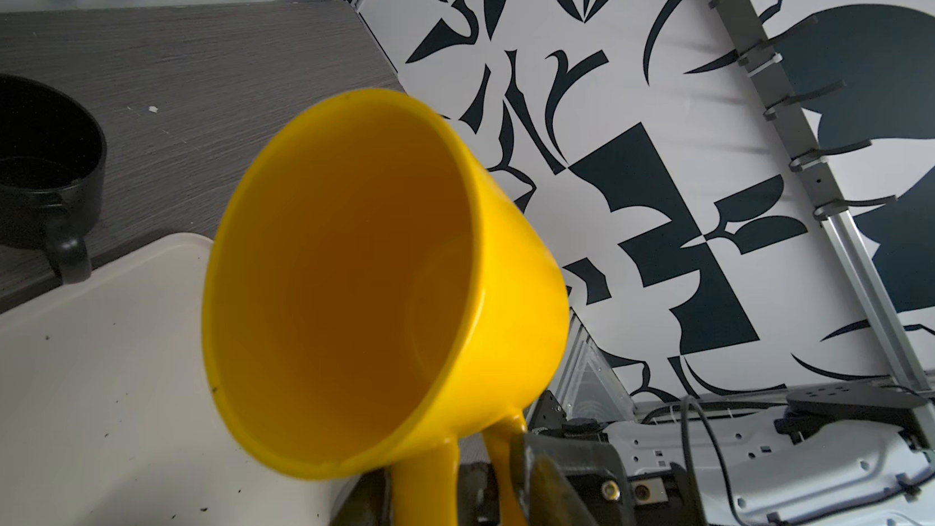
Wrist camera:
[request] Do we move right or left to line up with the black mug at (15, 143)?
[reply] left
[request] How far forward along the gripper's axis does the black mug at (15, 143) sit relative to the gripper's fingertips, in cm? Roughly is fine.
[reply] 25cm
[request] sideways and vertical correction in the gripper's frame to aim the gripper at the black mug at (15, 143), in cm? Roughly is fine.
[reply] 35cm left, 4cm up
